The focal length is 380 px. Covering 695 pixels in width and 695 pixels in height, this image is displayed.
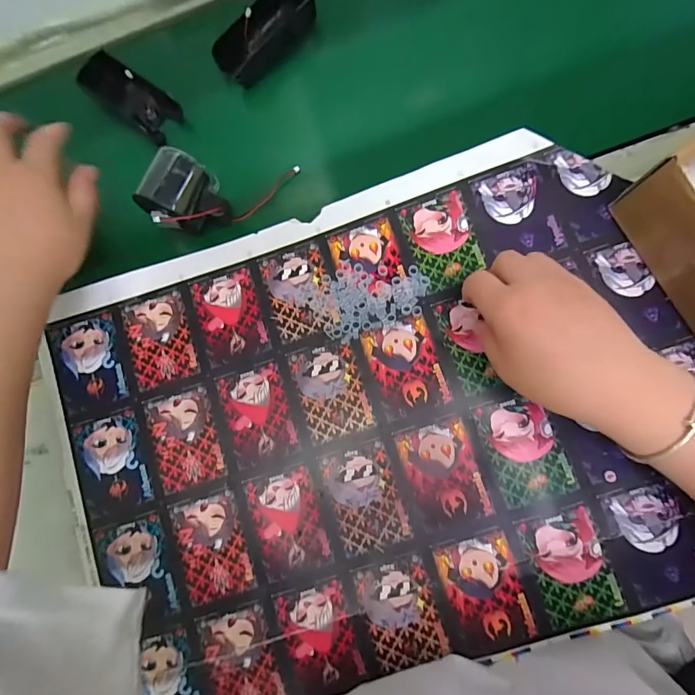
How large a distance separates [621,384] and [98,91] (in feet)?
1.716

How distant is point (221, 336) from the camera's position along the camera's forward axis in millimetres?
345

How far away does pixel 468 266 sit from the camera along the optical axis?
333 mm

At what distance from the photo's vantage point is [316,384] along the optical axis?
0.332 meters

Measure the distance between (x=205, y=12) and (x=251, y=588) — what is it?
56.9 centimetres

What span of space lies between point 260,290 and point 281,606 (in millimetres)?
263

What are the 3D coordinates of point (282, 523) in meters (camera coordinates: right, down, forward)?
(-0.054, 0.146, 0.318)

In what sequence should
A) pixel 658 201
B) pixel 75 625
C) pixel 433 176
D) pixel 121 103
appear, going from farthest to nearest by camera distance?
pixel 121 103, pixel 433 176, pixel 658 201, pixel 75 625

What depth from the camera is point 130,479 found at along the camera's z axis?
1.091ft

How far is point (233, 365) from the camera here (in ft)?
1.116

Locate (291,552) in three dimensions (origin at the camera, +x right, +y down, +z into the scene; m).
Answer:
(-0.046, 0.168, 0.314)

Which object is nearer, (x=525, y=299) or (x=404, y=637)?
(x=525, y=299)

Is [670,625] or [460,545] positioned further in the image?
[670,625]

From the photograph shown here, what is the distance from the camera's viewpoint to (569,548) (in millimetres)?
289

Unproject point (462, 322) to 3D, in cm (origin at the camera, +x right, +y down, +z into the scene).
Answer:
(9.8, -2.1, 32.6)

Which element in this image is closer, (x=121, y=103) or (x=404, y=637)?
(x=404, y=637)

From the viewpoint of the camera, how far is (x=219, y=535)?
1.053ft

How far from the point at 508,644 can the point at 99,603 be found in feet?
0.948

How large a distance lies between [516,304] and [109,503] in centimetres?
36.1

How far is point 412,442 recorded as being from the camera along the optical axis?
1.045ft

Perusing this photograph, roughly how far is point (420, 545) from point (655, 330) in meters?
0.255

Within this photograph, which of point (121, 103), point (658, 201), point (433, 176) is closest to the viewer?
point (658, 201)

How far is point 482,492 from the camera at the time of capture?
0.306 metres
